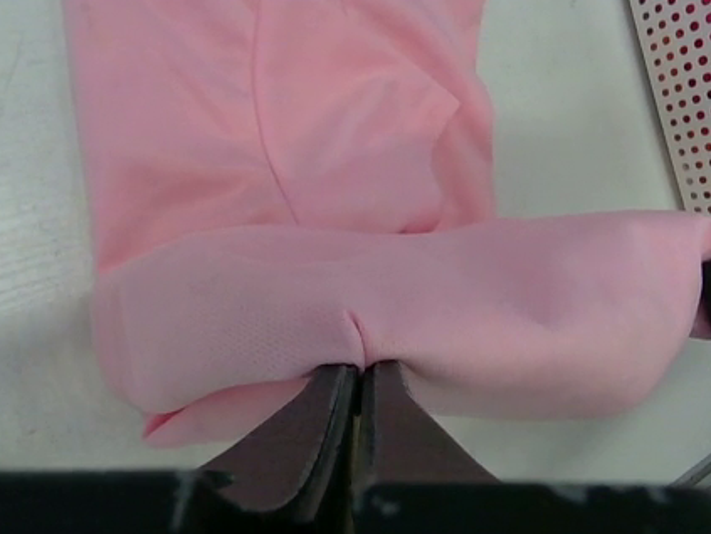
(1) Check whether the distance from the camera to point (100, 79) exceeds 8.8 inches. Yes or no?
Solution: yes
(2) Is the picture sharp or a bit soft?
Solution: A bit soft and grainy.
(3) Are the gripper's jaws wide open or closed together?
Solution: The gripper's jaws are closed together, pinching what's between them.
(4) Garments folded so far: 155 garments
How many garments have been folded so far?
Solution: 155 garments
(5) Give me the depth of point (74, 163). In inches, please. Round it.
Solution: Point (74, 163) appears at a camera distance of 12 inches.
(6) The pink t-shirt at (296, 86) further away than point (634, 284)? Yes or no?
Solution: yes
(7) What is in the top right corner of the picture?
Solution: It's a pale panel or surface covered in rows of small, dark reddish holes or dots.
